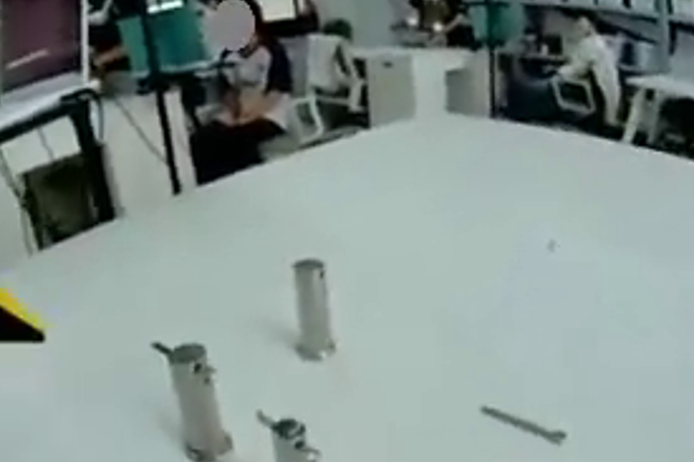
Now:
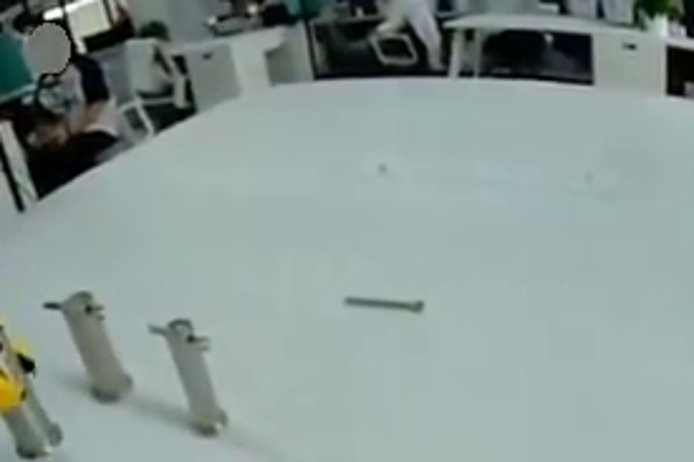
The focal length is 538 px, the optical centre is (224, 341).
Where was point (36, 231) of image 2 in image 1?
[177, 226]
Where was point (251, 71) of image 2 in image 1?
[429, 90]
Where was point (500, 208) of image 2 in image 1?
[662, 328]
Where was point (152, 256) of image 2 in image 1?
[289, 292]
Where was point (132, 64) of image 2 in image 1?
[311, 58]
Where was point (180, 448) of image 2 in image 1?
out of view
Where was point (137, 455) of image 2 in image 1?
out of view
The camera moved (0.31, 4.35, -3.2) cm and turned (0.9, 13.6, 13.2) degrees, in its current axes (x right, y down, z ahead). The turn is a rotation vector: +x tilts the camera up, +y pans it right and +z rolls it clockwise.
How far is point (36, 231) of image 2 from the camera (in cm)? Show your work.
Same point in image 1: (177, 226)
Lens distortion: too large to triangulate
Depth by eye ≈ 63.1 cm
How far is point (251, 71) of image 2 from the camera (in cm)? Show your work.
Same point in image 1: (429, 90)
Lens distortion: too large to triangulate
Depth by eye ≈ 328.8 cm
